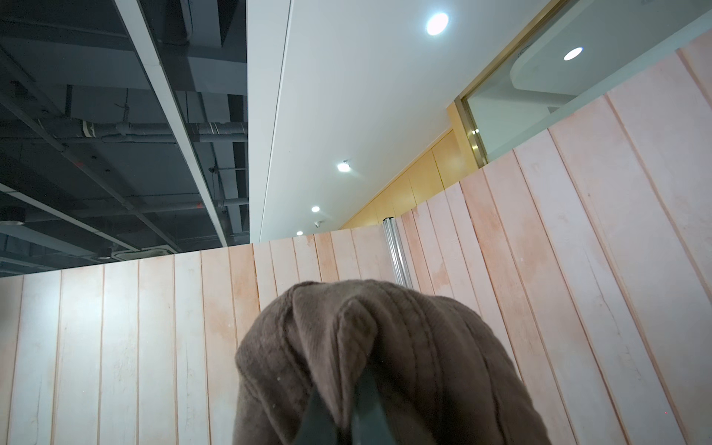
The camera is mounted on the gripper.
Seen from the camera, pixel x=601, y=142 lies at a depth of 38.6 centimeters.
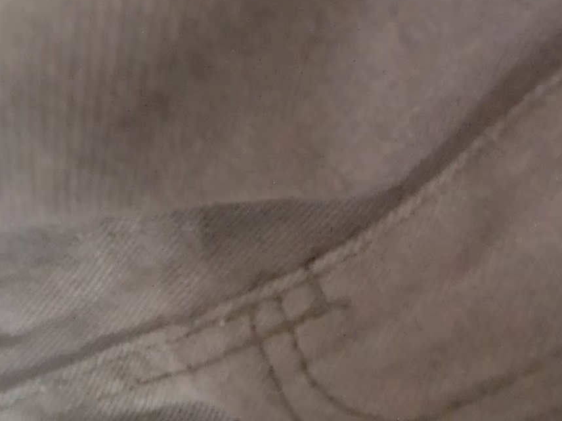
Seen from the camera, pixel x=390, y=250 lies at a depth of 8.6 centimeters.
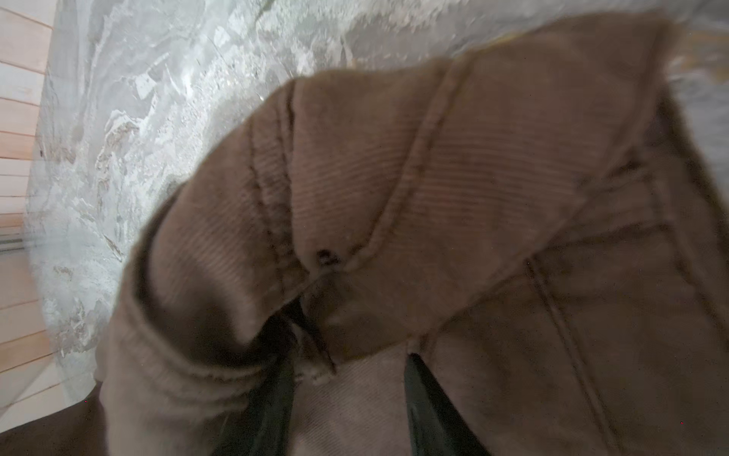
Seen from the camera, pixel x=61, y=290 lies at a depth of 45.3 centimeters.
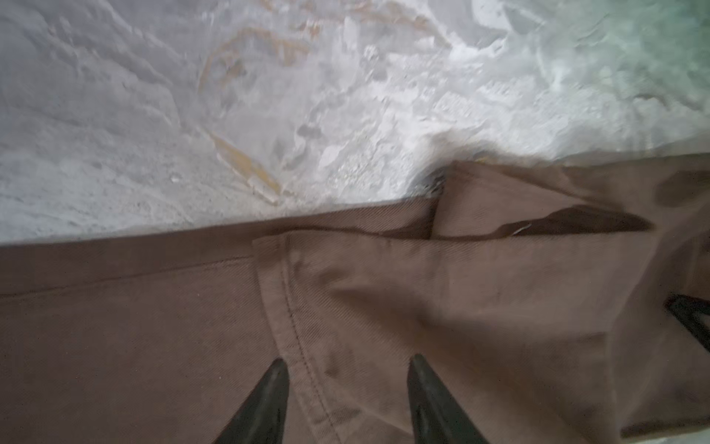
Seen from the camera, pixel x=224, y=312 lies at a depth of 15.4 centimeters.
